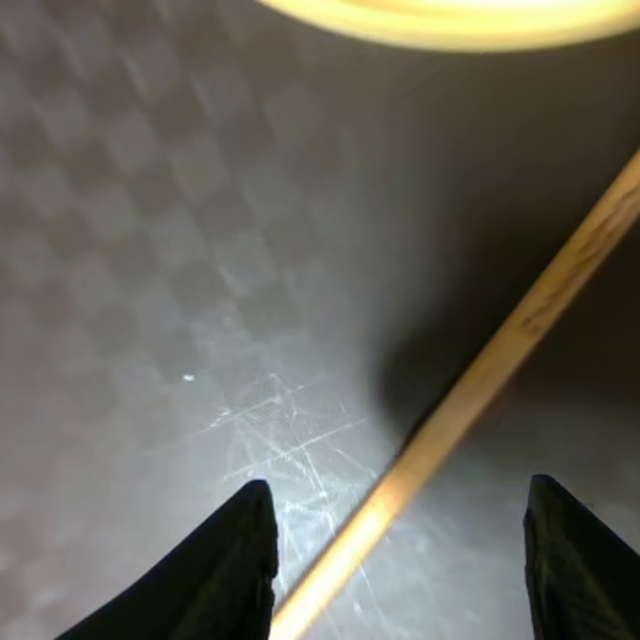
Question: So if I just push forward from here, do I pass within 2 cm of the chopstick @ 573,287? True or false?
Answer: false

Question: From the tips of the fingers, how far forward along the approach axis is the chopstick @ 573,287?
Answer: 1.5 in along the approach axis.

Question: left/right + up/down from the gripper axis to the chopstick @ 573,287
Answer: You'd move 1.5 in right and 1.1 in up.

